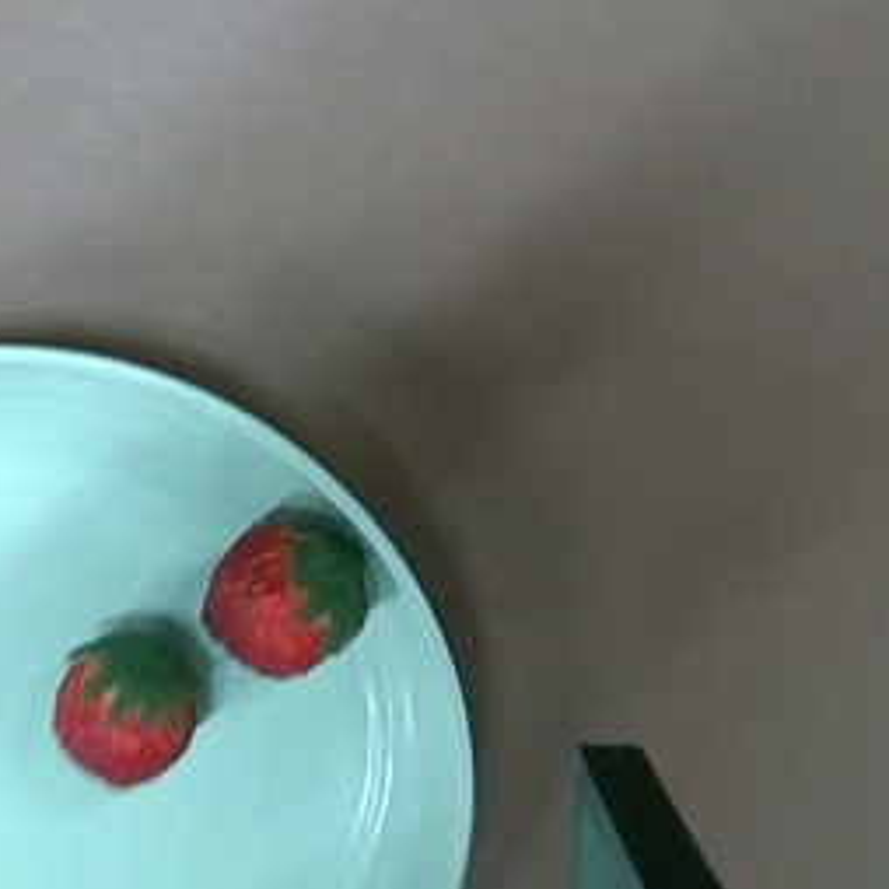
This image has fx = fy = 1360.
- the red strawberry at <288, 596> real width: 3.5 cm
